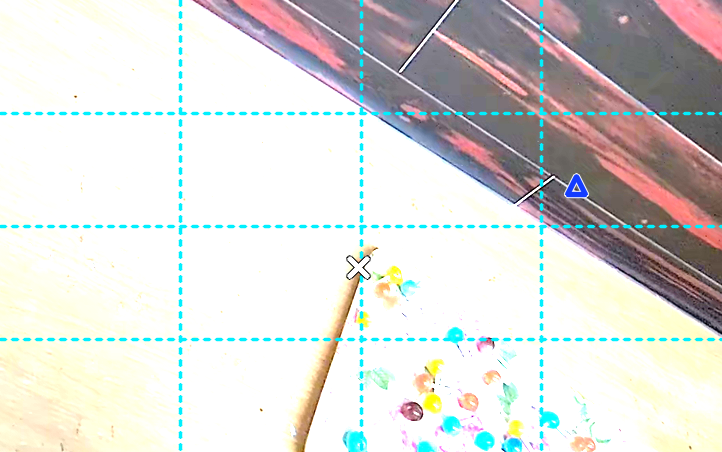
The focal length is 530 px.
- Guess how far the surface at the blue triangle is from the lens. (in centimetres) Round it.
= 67
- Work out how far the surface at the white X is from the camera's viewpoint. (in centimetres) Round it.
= 46
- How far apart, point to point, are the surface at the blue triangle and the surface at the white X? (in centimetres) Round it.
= 33
